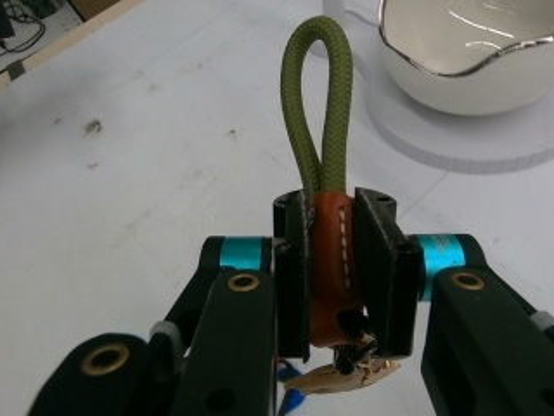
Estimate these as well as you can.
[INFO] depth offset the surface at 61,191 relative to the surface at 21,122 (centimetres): -7.6
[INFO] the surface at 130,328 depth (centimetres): 26.0
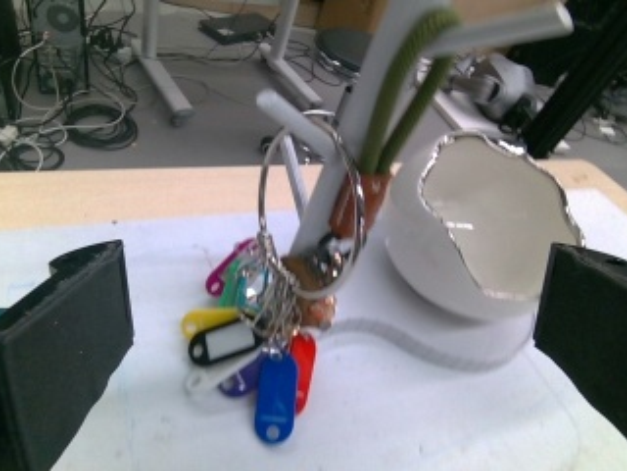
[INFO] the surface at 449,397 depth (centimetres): 28.4
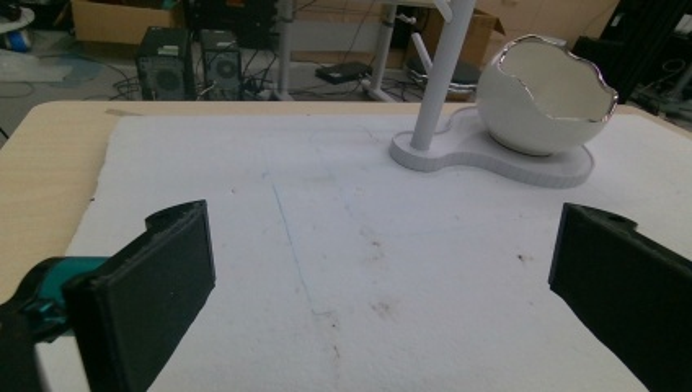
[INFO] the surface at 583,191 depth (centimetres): 37.1
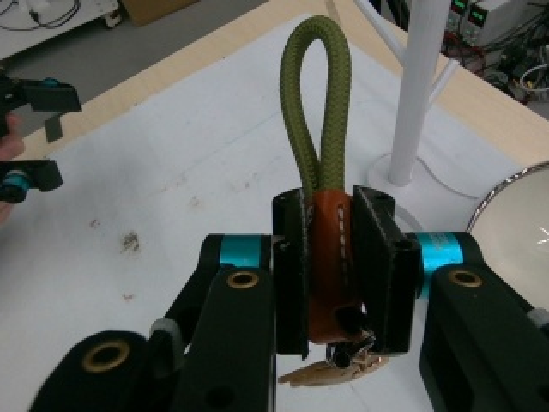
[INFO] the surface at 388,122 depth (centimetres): 38.3
